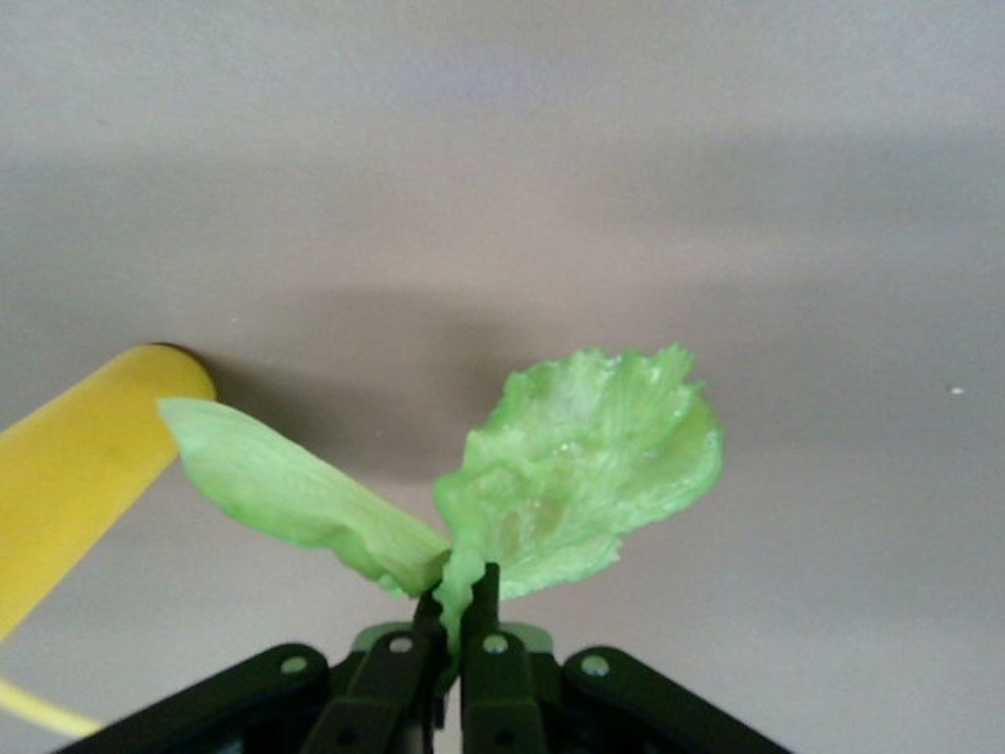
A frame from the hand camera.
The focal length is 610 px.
1. Longest visible extent of the leaf near x=263, y=479?
Around 3.1 in
2. In the real world, how wide is the leaf near x=263, y=479?
Around 0.9 in
3. Depth to the leaf near x=263, y=479, please.
Around 5.9 in
